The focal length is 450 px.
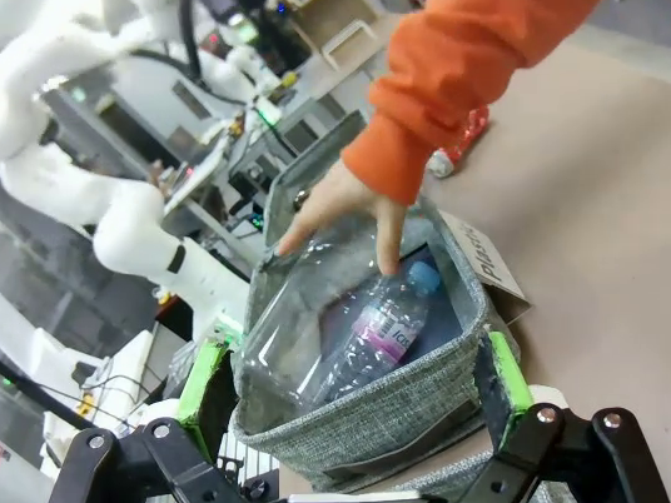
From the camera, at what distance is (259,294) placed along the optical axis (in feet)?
1.653

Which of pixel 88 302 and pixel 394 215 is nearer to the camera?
pixel 394 215

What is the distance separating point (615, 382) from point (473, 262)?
0.493 feet

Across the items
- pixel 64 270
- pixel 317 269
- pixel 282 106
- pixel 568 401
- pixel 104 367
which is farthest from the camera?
pixel 64 270

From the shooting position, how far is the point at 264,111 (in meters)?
2.285

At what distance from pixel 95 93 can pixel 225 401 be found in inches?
229.08

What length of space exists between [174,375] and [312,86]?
68.74 inches

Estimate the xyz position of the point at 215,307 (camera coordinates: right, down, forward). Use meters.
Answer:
(-0.254, 0.119, 0.938)

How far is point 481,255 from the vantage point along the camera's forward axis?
0.388 m

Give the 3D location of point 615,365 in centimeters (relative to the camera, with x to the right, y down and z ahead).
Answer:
(20.3, 8.4, 27.9)

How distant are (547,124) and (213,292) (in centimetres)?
71.3

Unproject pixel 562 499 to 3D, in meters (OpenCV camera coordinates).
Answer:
(0.122, 0.135, 0.199)

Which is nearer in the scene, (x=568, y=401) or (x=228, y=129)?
(x=568, y=401)

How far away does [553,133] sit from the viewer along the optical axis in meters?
0.495

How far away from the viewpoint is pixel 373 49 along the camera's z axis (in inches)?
83.83

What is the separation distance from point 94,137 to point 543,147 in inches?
195.52

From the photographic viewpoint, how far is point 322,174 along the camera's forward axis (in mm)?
866

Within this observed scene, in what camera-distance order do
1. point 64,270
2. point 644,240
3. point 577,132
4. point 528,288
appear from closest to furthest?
point 644,240
point 528,288
point 577,132
point 64,270

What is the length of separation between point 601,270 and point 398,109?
0.711 ft

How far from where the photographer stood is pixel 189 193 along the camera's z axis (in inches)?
90.51

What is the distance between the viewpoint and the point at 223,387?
5.15 inches

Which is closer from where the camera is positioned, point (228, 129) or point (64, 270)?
point (228, 129)

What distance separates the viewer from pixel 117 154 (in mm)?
4651
